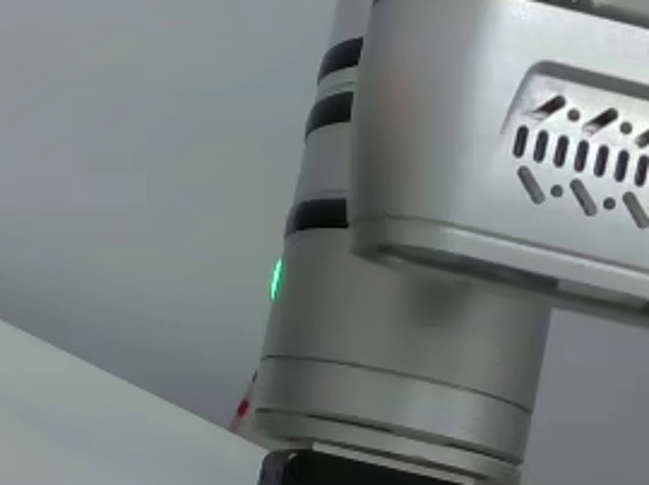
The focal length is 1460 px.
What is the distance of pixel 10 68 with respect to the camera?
0.850 meters

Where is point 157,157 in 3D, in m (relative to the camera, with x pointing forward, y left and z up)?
(0.855, 0.097, 0.050)

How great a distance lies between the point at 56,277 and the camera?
0.867m

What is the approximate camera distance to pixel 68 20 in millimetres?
845

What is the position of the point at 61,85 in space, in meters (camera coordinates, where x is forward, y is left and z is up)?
(0.851, 0.153, 0.093)

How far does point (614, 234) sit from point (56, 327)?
2.104ft

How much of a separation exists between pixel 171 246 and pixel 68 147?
8.5 cm

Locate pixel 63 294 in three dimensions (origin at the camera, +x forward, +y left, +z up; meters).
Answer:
(0.868, 0.156, -0.031)

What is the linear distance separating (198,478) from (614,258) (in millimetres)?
493

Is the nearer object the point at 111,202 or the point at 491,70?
the point at 491,70

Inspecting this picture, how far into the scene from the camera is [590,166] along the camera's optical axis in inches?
10.55

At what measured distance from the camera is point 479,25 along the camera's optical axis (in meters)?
0.269

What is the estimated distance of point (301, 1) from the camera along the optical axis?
2.755 feet

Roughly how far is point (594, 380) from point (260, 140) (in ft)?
0.762

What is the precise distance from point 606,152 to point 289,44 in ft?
1.925

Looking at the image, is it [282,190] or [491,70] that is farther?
[282,190]

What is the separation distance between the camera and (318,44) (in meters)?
0.843

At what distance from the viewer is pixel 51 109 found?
85.3cm

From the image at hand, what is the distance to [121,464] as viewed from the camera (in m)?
0.698

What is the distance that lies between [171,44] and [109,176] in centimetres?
8.5

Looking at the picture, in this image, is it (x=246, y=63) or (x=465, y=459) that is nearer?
(x=465, y=459)
